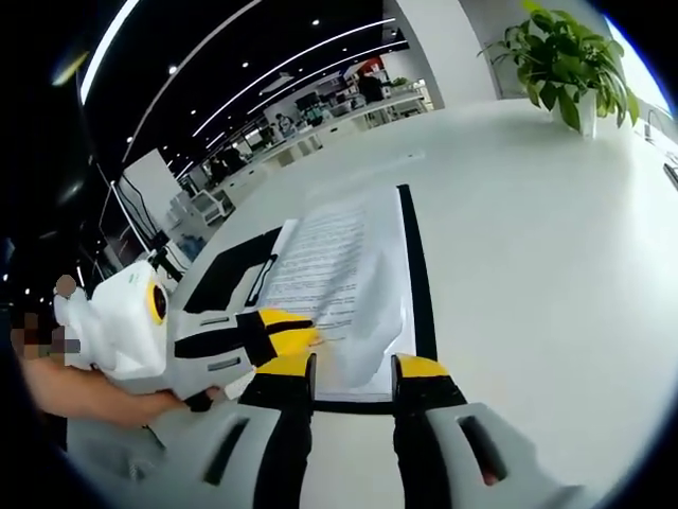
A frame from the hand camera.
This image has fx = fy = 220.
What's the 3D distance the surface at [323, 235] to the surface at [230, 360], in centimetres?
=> ~21 cm
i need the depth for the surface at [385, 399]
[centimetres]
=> ~13 cm
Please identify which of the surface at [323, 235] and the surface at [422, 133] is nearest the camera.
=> The surface at [323, 235]
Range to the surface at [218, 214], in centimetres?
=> ~275 cm
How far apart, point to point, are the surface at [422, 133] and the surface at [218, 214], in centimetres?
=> ~301 cm
